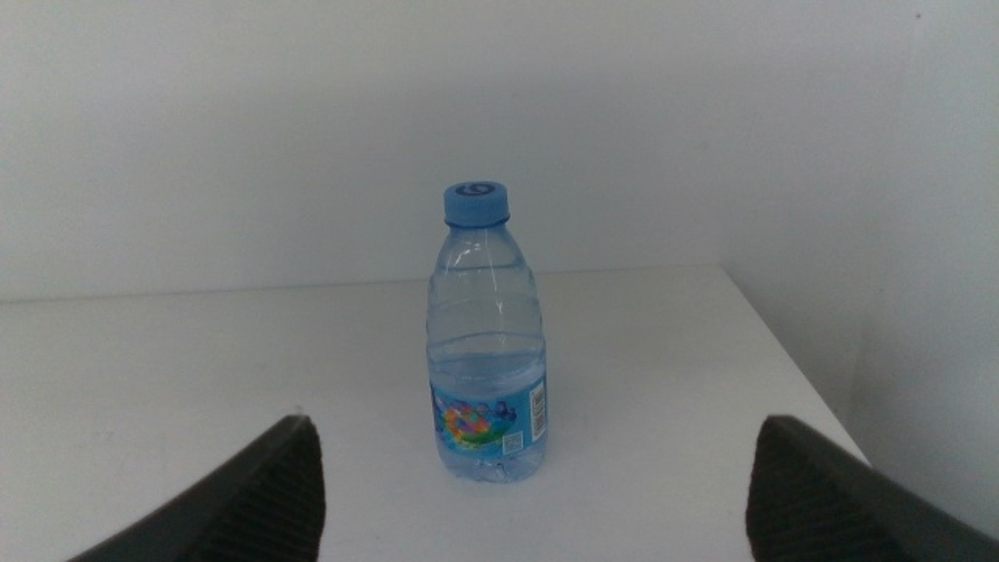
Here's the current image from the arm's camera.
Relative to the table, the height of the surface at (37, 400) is 0.0 cm.
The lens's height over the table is 26.8 cm.
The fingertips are 19.1 cm off the table.
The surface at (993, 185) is 12.6 cm above the table.
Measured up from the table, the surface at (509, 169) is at 10.5 cm.
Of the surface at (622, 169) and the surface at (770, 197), the surface at (622, 169) is higher.
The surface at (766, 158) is 11.0 cm above the table.
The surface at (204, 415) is 0.0 cm above the table.
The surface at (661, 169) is 10.2 cm above the table.
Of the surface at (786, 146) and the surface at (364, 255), the surface at (786, 146) is higher.
